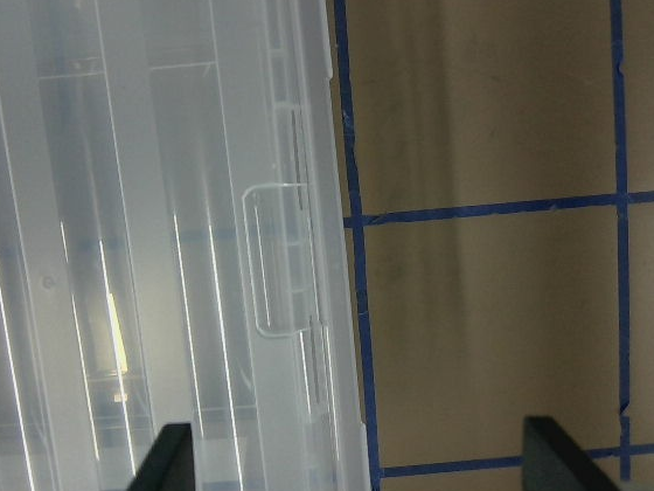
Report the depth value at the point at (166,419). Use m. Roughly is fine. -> around 0.48 meters
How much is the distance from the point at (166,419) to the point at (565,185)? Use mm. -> around 407 millimeters
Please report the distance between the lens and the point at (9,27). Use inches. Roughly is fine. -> around 17 inches
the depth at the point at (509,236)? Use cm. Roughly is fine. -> around 49 centimeters
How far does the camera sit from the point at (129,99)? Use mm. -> around 451 millimeters
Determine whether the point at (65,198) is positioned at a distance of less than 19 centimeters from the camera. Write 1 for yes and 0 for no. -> 0
